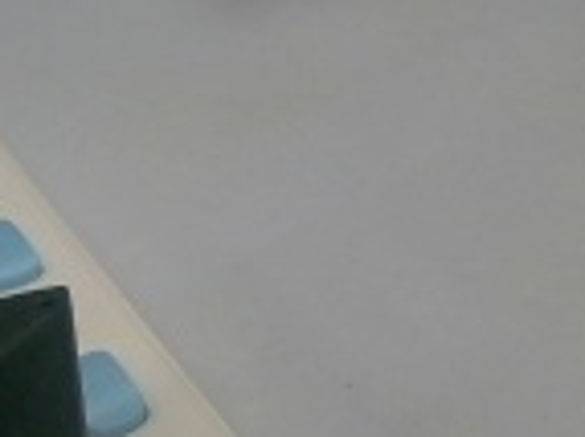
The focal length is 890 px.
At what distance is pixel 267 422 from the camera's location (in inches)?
7.90

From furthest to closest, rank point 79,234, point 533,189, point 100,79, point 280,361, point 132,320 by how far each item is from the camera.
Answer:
point 100,79, point 533,189, point 79,234, point 280,361, point 132,320

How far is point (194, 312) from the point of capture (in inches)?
8.80

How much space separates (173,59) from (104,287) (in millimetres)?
134

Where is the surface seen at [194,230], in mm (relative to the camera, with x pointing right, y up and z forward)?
(-25, -4, 245)

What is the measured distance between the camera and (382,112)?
0.296 m

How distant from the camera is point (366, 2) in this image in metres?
0.353

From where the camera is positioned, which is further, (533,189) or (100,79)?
(100,79)

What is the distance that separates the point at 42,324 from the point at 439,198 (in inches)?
7.63

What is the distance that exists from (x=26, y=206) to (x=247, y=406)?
0.066m

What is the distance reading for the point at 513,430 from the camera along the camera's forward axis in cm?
20.3

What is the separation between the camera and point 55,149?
10.48 inches

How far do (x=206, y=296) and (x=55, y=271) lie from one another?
4.4 centimetres

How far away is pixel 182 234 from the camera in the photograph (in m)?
0.244

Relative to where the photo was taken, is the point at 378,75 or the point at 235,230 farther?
the point at 378,75

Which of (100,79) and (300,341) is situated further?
(100,79)

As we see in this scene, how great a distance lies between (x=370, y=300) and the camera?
9.11 inches

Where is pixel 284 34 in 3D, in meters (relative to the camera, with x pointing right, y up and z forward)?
(-0.002, 0.066, 0.326)

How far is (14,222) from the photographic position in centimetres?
20.3

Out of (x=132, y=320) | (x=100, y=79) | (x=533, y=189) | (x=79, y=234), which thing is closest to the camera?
(x=132, y=320)

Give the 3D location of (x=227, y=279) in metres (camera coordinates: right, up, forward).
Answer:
(-0.016, -0.016, 0.233)

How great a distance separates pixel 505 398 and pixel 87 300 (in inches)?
3.88

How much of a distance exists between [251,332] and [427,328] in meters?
0.044
